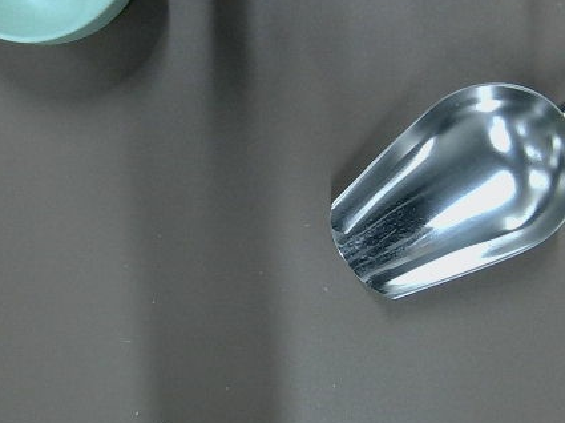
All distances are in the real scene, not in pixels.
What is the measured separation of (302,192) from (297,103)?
0.06 m

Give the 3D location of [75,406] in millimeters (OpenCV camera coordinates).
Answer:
(-142, 133, 413)

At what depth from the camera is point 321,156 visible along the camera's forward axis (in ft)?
1.30

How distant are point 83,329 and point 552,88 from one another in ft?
1.11

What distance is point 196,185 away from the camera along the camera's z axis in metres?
0.41

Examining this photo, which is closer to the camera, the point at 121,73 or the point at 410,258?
the point at 410,258

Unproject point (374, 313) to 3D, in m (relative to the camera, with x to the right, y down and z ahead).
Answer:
(0.059, 0.065, 0.392)

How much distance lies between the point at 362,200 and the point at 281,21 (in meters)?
0.13

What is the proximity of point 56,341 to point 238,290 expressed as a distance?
0.13 m

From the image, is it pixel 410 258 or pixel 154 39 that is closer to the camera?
pixel 410 258

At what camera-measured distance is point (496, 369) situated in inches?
15.11

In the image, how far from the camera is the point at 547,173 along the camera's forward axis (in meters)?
0.35

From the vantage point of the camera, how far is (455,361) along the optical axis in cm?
38.6

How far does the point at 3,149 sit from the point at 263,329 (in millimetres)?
216

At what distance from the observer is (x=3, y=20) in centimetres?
38.3

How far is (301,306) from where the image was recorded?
39.7cm

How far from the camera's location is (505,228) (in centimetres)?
36.2

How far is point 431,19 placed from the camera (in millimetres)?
389

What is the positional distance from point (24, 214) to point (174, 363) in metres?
0.14

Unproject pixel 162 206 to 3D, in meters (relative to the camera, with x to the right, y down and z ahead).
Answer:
(-0.079, -0.003, 0.407)

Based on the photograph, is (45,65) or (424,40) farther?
(45,65)
